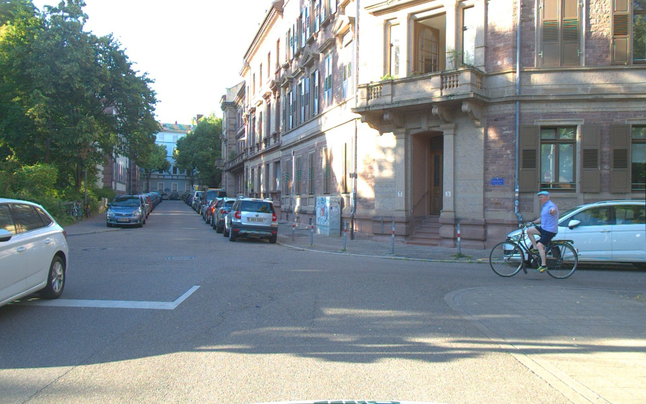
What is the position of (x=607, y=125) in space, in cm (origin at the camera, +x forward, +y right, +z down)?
(1681, 863, -216)

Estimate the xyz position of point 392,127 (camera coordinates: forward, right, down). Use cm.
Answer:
(2020, 238, -252)

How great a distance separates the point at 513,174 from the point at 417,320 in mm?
11993

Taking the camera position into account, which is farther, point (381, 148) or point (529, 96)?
point (381, 148)

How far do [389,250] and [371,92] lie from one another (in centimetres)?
628

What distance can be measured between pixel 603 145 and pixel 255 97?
33.2m

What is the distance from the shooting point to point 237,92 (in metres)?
63.4

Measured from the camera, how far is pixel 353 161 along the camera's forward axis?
2201 cm

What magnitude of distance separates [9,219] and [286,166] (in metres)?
27.8

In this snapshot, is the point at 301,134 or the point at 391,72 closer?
the point at 391,72

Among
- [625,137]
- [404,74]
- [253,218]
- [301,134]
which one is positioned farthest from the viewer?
[301,134]

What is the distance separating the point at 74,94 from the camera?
35.5 metres

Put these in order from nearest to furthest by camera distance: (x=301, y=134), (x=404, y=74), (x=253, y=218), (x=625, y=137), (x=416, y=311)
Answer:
(x=416, y=311) → (x=625, y=137) → (x=404, y=74) → (x=253, y=218) → (x=301, y=134)

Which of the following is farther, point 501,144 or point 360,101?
point 360,101

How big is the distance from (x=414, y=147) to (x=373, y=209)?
2710mm

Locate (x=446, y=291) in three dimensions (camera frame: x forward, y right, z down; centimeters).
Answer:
(856, 187, 139)

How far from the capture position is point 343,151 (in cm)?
2333

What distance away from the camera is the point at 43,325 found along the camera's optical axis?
6026mm

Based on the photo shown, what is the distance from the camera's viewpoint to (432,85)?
707 inches

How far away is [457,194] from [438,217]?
6.09ft

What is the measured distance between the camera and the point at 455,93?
677 inches

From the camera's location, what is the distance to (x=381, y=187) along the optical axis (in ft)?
67.5

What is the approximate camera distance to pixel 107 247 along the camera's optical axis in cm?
1421
